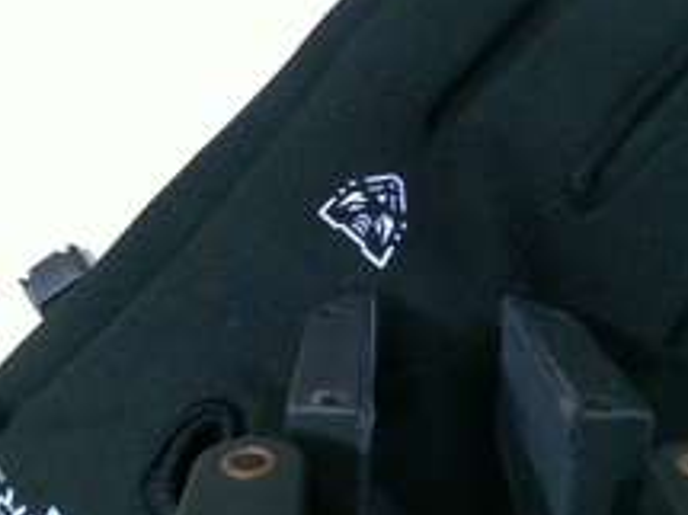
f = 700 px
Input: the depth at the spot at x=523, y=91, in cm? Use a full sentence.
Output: From where the picture was taken, the spot at x=523, y=91 is about 10.0 centimeters away.
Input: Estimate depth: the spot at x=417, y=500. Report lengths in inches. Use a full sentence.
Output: Looking through the camera, the spot at x=417, y=500 is about 3.4 inches away.
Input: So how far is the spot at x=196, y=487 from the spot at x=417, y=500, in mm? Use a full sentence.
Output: The Euclidean distance from the spot at x=196, y=487 to the spot at x=417, y=500 measures 36 millimeters.
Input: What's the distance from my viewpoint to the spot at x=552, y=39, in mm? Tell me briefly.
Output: The depth of the spot at x=552, y=39 is 102 millimeters.
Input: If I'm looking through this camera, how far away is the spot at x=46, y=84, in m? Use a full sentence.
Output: From the lens, the spot at x=46, y=84 is about 0.167 meters away.
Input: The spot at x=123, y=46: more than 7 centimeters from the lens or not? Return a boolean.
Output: True
